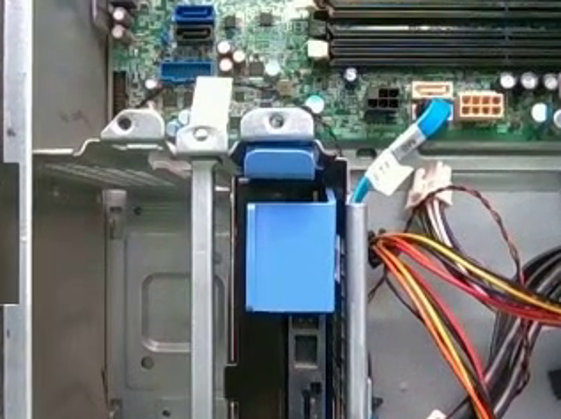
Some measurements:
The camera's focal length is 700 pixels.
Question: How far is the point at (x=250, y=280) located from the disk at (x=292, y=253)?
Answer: 1.2 cm.

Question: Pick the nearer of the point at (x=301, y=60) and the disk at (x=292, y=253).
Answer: The disk at (x=292, y=253).

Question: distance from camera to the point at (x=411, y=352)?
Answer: 31.7 cm.

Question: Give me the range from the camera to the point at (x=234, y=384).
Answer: 16.9 cm.

